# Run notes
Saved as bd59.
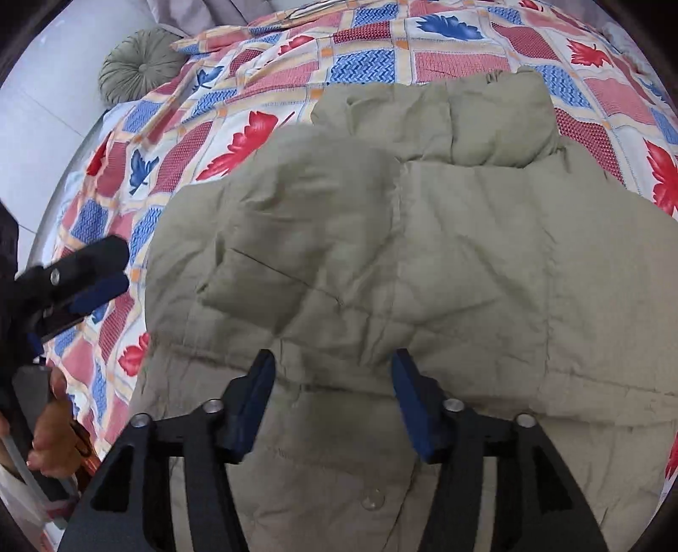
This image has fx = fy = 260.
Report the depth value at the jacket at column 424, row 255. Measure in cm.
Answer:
The jacket at column 424, row 255 sits 13.8cm from the camera.
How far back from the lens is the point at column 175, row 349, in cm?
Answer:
Relative to the camera, the point at column 175, row 349 sits at a depth of 20.5cm.
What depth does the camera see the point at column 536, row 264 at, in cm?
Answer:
As far as I can tell, the point at column 536, row 264 is 11.3cm from the camera.
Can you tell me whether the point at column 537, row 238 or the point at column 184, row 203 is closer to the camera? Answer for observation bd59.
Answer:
From the camera's viewpoint, the closer of the point at column 537, row 238 and the point at column 184, row 203 is the point at column 537, row 238.
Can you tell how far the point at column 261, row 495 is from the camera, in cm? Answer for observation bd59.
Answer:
The point at column 261, row 495 sits 13.1cm from the camera.
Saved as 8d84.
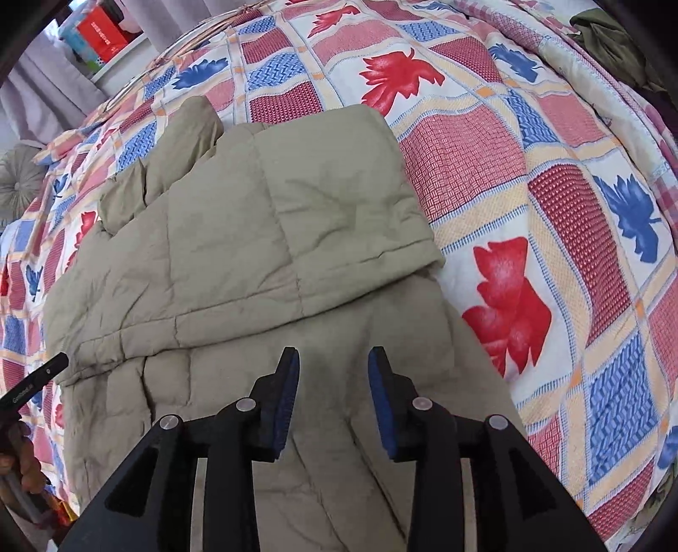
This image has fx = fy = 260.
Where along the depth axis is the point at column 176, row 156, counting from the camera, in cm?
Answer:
Looking through the camera, the point at column 176, row 156 is about 21.9cm away.
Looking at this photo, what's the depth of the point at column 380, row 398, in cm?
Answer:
In camera coordinates, the point at column 380, row 398 has a depth of 8.7cm.
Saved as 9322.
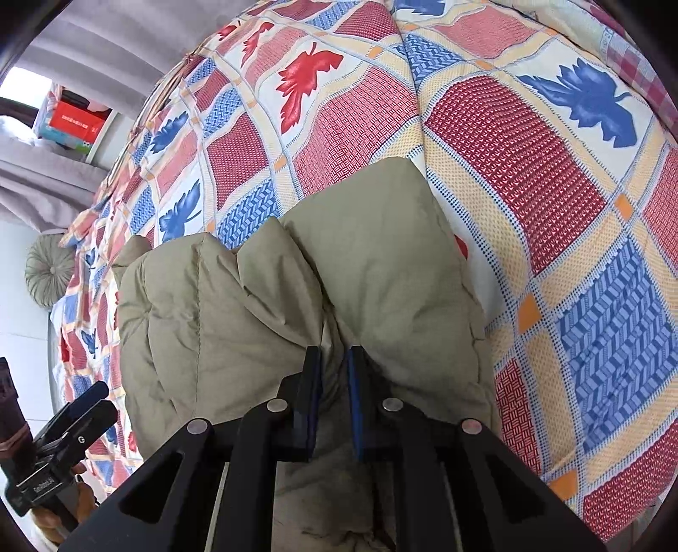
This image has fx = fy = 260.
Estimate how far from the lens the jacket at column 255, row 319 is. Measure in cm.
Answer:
From the lens, the jacket at column 255, row 319 is about 12.5cm away.
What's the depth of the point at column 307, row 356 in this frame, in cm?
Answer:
The point at column 307, row 356 has a depth from the camera of 10.5cm.
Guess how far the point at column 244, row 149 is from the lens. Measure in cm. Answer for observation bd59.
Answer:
Measured from the camera, the point at column 244, row 149 is 31.4cm away.
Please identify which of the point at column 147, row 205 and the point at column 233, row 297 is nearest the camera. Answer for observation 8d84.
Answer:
Checking the point at column 147, row 205 against the point at column 233, row 297, the one with less depth is the point at column 233, row 297.
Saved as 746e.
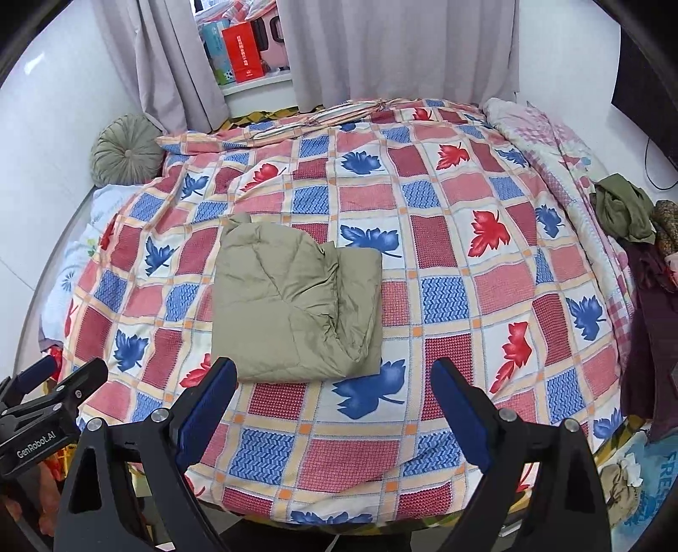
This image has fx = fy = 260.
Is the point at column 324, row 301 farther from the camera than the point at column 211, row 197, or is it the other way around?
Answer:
Out of the point at column 324, row 301 and the point at column 211, row 197, the one further from the camera is the point at column 211, row 197.
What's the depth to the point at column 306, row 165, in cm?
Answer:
In this image, the depth of the point at column 306, row 165 is roughly 71.5cm.
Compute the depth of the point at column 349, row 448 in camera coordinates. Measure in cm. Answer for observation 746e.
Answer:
The point at column 349, row 448 sits 36.2cm from the camera.
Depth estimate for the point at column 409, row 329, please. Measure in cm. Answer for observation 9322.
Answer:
The point at column 409, row 329 lies at roughly 9.9cm from the camera.
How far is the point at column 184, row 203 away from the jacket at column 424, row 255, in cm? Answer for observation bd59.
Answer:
The segment joining the point at column 184, row 203 and the jacket at column 424, row 255 has a length of 24.1cm.
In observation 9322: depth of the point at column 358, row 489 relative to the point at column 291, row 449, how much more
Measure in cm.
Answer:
Subtracting the depth of the point at column 291, row 449 from that of the point at column 358, row 489 gives 2.1cm.
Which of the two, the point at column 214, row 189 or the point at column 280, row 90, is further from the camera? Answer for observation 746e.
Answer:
Checking the point at column 214, row 189 against the point at column 280, row 90, the farther from the camera turns out to be the point at column 280, row 90.
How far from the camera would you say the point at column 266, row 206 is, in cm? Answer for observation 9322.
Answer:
Relative to the camera, the point at column 266, row 206 sits at a depth of 25.3cm.
